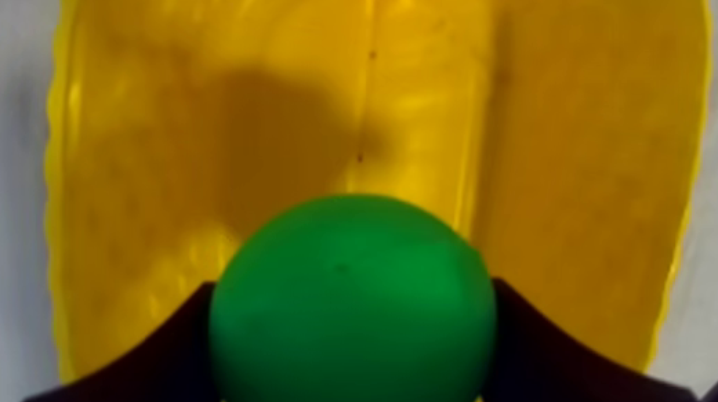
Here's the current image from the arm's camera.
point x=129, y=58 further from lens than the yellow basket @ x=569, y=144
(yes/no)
No.
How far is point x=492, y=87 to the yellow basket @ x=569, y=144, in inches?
2.0 in.
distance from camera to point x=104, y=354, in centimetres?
15.8 cm.
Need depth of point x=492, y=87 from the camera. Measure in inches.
9.2 in.
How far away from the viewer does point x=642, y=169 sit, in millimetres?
162 mm.
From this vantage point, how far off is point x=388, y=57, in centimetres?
22.7 cm.
